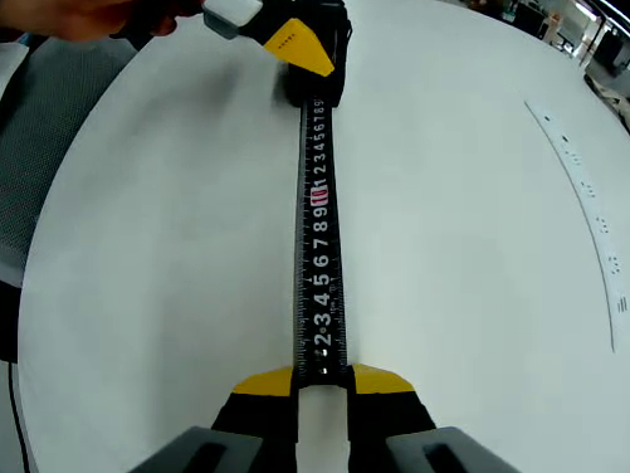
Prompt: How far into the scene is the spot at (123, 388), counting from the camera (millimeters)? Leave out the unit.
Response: 118

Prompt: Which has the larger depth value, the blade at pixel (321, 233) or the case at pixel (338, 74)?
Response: case

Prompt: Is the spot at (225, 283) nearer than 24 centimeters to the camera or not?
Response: Yes

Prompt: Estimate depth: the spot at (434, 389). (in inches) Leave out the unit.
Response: 4.6

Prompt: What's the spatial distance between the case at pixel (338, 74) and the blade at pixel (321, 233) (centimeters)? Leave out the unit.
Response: 12.6

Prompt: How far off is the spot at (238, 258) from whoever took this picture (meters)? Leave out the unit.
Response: 0.151

